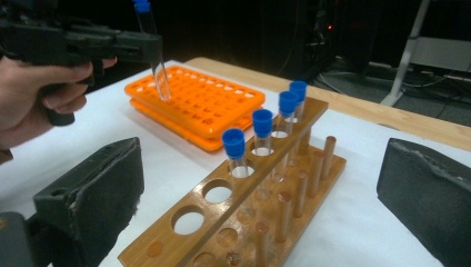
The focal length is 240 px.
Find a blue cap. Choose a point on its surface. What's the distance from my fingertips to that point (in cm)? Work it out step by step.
Where the fingertips would meet: at (254, 147), depth ≈ 11.2 cm
Blue cap: at (262, 116), depth ≈ 19.2 cm
Ahead = object depth - fingertip depth = 19.2 - 11.2 = 8.0 cm
Right of the fingertips ≈ 1.3 cm
Down from the fingertips ≈ -2.0 cm
Straight-line distance = √(ahead² + right² + down²) = √(8.0² + 1.3² + (-2.0)²) = 8.3 cm
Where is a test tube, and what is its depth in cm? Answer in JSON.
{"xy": [162, 80], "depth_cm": 25.9}
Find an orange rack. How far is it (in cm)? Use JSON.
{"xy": [211, 105], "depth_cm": 36.1}
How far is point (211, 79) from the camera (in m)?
0.437
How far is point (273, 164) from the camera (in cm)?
20.4
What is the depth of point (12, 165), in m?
0.364
